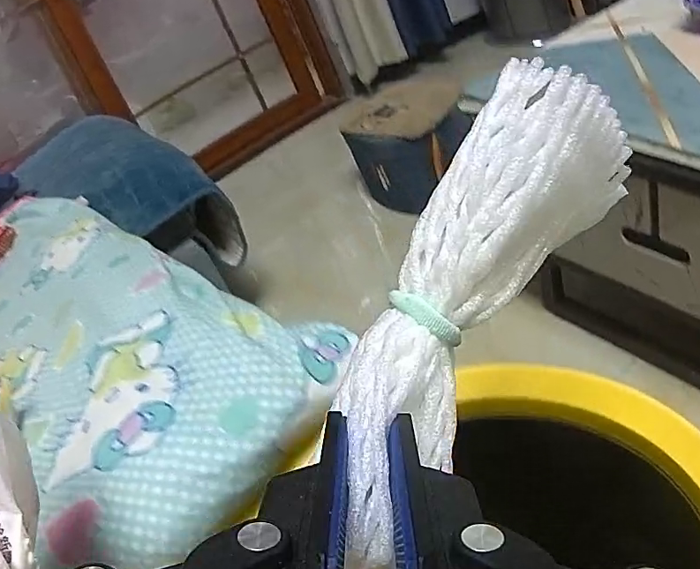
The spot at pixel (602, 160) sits 131 millimetres from the camera.
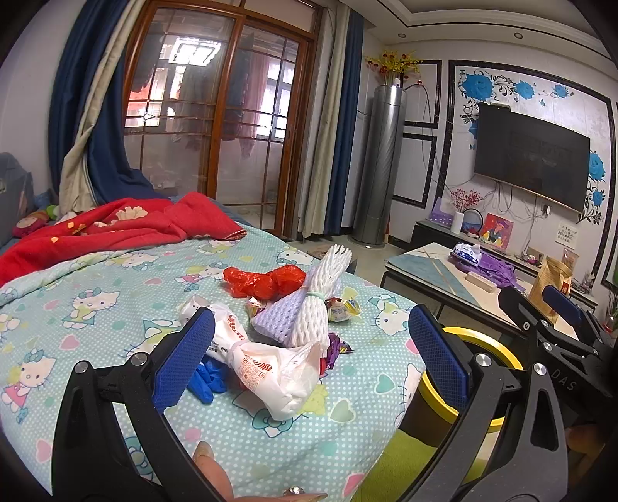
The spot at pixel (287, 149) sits 2165 millimetres from the camera.
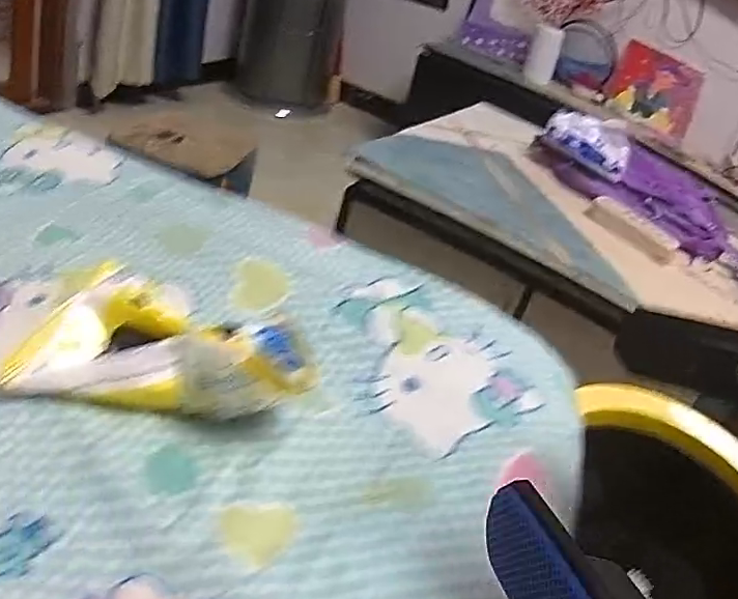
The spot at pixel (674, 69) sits 1959 millimetres from the camera.
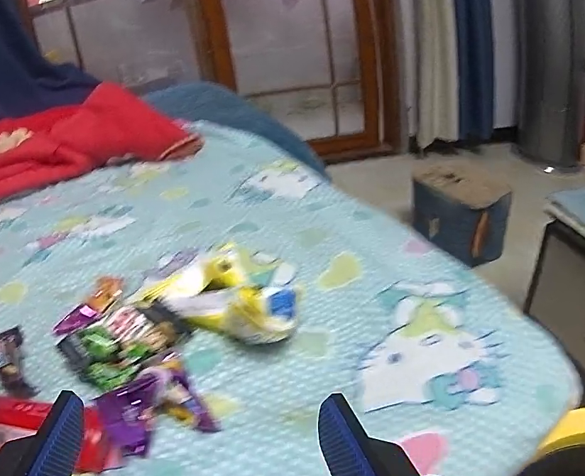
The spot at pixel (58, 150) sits 550 millimetres from the camera.
